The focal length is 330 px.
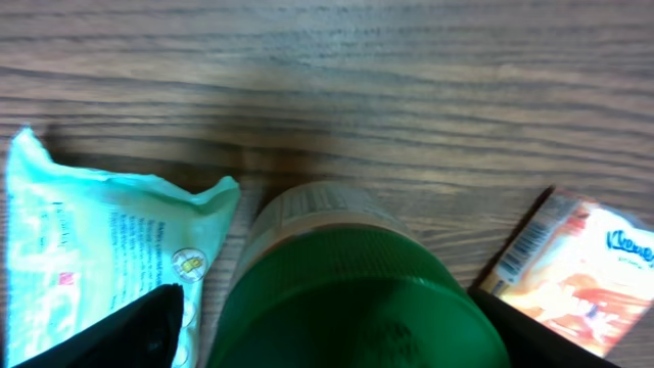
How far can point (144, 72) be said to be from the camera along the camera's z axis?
0.414 ft

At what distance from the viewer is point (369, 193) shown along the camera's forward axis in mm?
144

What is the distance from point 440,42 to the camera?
0.439 feet

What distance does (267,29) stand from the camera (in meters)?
0.13

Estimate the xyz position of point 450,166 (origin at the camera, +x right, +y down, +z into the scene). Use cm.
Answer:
(5.5, -0.7, 14.4)

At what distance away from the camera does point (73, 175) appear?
11.0 cm

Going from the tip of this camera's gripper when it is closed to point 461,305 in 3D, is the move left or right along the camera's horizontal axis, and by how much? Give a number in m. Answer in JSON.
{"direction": "right", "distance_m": 0.026}

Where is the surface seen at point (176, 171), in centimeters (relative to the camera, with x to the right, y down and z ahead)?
(-6.0, -0.5, 13.4)

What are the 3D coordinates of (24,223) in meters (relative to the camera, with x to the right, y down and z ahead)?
(-0.101, 0.014, 0.110)

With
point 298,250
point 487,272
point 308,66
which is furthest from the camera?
point 487,272

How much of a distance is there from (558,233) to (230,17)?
0.15 meters

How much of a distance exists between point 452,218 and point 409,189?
25 millimetres

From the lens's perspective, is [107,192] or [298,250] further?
[107,192]

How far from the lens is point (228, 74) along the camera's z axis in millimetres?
129

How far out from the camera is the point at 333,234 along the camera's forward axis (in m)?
0.08

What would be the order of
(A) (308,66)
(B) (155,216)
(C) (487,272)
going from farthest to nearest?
1. (C) (487,272)
2. (A) (308,66)
3. (B) (155,216)

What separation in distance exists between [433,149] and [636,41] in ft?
0.32

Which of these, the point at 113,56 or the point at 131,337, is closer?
the point at 131,337

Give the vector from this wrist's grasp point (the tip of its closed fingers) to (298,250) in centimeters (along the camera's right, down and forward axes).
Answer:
(-0.5, -2.0, -2.4)

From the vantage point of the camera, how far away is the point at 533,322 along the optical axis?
7.1cm

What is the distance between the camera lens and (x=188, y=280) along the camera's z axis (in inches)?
4.54

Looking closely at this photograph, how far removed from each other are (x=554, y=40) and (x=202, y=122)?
0.15m

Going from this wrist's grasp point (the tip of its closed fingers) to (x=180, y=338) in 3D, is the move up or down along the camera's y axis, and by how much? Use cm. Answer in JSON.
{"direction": "down", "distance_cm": 2.3}

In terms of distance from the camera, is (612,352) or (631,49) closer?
(631,49)

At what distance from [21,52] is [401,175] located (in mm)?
153

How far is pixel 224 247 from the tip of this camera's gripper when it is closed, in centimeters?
6.4

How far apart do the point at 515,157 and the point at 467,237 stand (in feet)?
0.14
